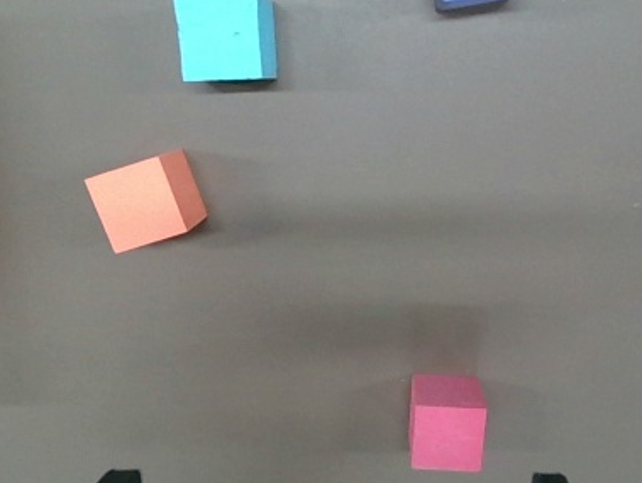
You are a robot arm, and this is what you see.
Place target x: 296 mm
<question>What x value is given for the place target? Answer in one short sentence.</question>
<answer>The place target's x value is 296 mm.</answer>
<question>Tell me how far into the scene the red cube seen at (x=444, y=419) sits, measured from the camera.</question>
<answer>Around 52.5 cm.</answer>
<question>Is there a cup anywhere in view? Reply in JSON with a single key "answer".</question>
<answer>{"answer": "no"}</answer>
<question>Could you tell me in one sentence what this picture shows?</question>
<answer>A few brightly coloured blocks are spread out on a plain grey surface, with dark gripper tips just visible at the bottom edge.</answer>
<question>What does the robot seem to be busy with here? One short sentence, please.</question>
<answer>It seems to be getting ready to pick up or sort coloured blocks.</answer>
